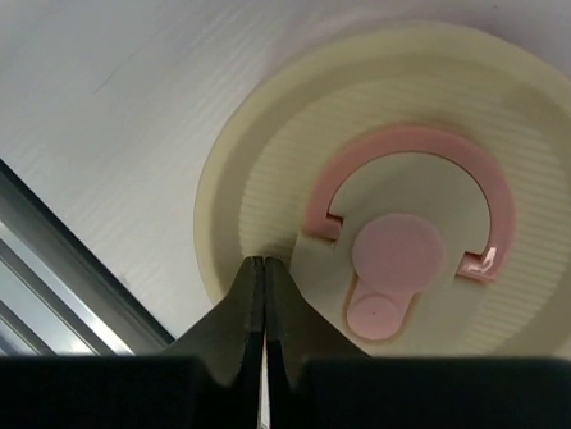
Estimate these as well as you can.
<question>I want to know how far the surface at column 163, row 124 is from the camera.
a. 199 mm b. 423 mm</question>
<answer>a.</answer>
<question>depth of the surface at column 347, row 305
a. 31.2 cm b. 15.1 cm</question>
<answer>b.</answer>
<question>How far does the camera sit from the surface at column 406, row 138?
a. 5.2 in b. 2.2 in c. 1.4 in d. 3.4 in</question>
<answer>a.</answer>
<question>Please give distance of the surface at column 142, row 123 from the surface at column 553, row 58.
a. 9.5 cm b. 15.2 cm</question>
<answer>b.</answer>
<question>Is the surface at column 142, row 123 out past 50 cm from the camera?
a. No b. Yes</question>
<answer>a.</answer>
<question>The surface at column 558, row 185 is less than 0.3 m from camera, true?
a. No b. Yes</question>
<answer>b.</answer>
